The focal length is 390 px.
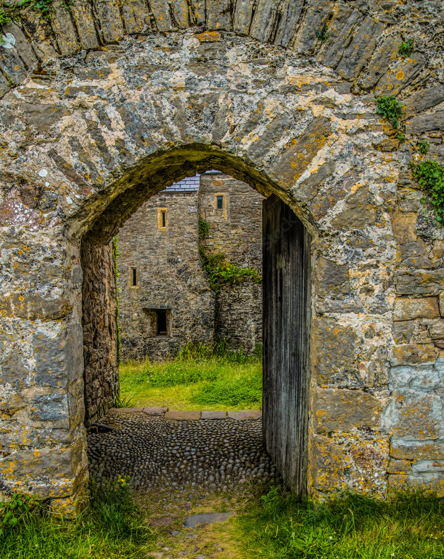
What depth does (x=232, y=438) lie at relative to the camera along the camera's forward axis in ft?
16.0

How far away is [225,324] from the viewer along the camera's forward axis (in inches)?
449

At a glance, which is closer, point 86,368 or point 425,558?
point 425,558

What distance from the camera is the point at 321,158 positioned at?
261cm

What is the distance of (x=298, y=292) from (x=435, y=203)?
125 cm

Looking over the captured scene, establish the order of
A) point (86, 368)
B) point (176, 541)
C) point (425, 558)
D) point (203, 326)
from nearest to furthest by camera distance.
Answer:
point (425, 558) < point (176, 541) < point (86, 368) < point (203, 326)

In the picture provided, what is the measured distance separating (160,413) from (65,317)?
388 cm

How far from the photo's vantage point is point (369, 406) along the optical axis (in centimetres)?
265

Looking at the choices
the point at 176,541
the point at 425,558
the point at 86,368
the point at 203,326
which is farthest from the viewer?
the point at 203,326

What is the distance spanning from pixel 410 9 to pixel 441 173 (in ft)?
3.63

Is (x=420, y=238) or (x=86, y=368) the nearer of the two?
(x=420, y=238)

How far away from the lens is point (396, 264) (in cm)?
265

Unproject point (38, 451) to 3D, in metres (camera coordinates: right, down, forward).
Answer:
(-1.24, 1.16, 2.64)

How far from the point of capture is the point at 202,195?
11979 mm

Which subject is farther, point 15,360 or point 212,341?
point 212,341

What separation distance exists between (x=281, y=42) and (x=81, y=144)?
1.51m

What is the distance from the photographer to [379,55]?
255 centimetres

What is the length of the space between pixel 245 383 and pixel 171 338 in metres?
3.99

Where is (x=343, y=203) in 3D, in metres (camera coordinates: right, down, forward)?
(0.83, -0.52, 2.62)

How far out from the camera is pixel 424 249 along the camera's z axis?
8.69ft

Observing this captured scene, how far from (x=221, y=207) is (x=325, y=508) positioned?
398 inches

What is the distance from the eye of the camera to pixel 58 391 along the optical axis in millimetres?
2649

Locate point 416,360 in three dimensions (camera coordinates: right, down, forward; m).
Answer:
(1.33, 0.55, 2.64)
